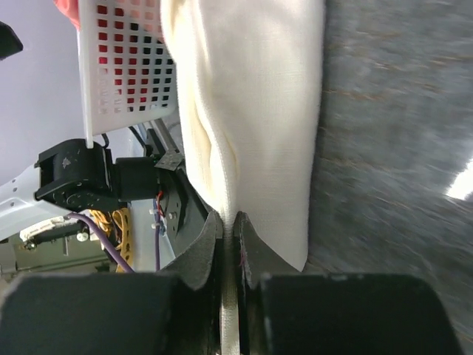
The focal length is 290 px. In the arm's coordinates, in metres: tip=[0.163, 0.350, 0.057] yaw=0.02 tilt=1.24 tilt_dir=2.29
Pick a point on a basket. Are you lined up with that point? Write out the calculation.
Basket: pixel (127, 66)
Going straight down, the gripper lands at: (301, 211)
Error right in the picture ≈ -0.169 m
Error up in the picture ≈ 0.122 m
Picture right, in the arm's axes = (cos(yaw), sin(yaw)) = (cos(0.02), sin(0.02)) = (1.000, 0.020)
Picture up, in the arm's axes = (-sin(yaw), cos(yaw)) = (-0.020, 1.000)
Move = error right * picture right + error up * picture up = -0.169 * (1.000, 0.020) + 0.122 * (-0.020, 1.000) = (-0.171, 0.119) m
New position = tip + move = (0.163, 0.350) + (-0.171, 0.119) = (-0.008, 0.469) m
Length of the move = sqrt((-0.171)^2 + 0.119^2) = 0.208 m
Lined up (within 0.02 m)? 0.208 >= 0.02, so no
